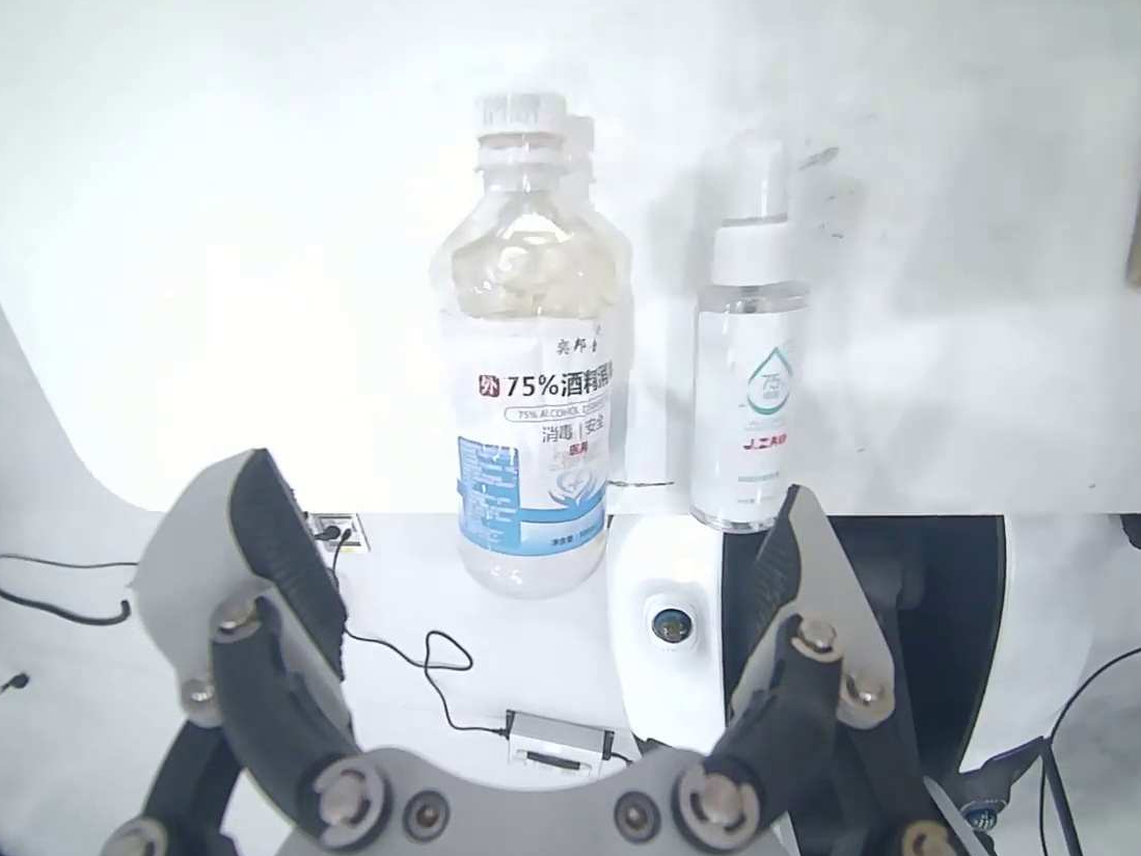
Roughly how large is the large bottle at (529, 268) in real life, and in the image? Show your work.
True size ≈ 17.8 cm
Endpoints: (520, 91), (547, 597)
Size in pixels = √((547 − 520)² + (597 − 91)²) = 507 px
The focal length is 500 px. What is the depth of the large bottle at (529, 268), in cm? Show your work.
Depth = focal length × true size ÷ size in pixels = 500 × 17.8 ÷ 507 = 17.6 cm
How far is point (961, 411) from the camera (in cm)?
19.7
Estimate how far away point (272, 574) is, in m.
0.094
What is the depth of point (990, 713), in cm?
57.3
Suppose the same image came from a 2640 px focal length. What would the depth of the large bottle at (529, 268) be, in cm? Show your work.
Depth = focal length × true size ÷ size in pixels = 2640 × 17.8 ÷ 507 = 92.7 cm
